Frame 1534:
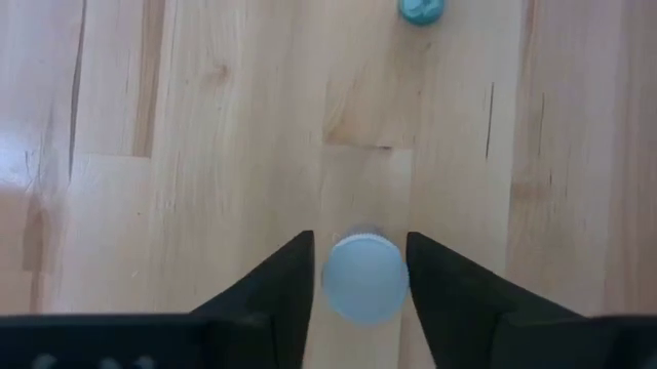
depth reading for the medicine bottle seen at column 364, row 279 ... 9.7 cm
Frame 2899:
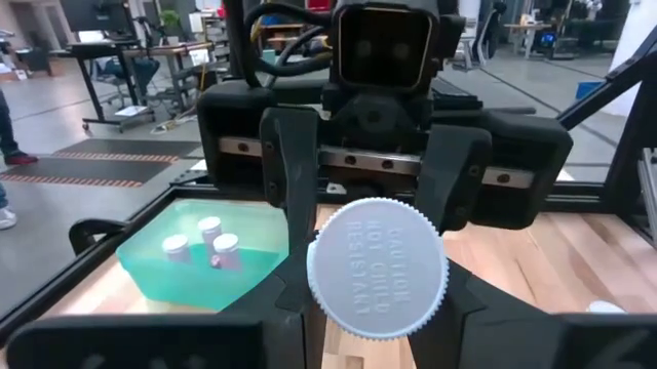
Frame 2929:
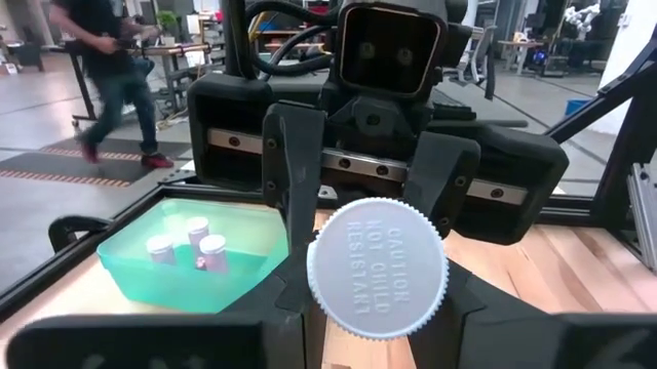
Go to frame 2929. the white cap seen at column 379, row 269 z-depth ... 6.1 cm
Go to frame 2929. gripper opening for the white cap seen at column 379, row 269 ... 2.6 cm
